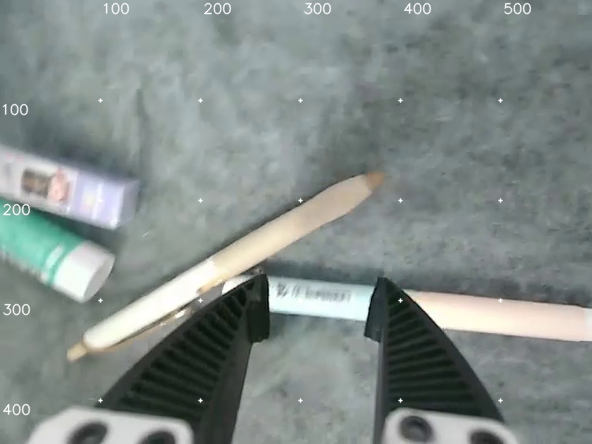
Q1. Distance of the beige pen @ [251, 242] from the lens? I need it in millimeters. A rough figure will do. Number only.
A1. 154

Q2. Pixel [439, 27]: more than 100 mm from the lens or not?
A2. Yes.

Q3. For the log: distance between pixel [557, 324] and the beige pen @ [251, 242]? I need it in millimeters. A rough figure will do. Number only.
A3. 110

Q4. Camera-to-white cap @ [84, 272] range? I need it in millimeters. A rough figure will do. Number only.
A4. 157

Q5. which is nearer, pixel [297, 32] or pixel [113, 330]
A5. pixel [297, 32]

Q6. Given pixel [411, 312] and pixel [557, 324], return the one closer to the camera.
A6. pixel [411, 312]

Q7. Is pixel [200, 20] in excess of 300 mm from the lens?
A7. No.

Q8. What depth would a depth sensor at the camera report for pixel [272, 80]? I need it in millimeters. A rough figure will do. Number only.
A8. 147

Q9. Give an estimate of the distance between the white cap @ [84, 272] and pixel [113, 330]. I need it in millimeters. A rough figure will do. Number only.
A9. 26

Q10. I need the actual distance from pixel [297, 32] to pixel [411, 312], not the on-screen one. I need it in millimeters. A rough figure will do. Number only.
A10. 99

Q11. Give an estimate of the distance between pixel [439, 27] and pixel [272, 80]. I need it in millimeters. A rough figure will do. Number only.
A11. 58

